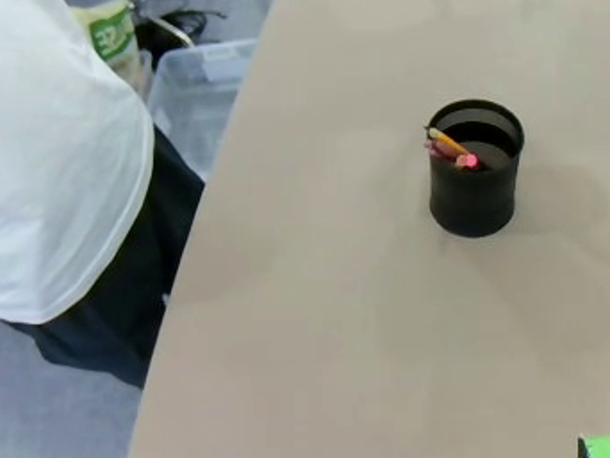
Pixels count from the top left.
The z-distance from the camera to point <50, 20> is 65.5 cm.
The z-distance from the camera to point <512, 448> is 47.3 cm.
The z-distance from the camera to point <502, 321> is 53.4 cm.
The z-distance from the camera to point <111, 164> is 76.2 cm.
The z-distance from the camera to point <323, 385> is 53.5 cm.
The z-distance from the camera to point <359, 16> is 78.4 cm.
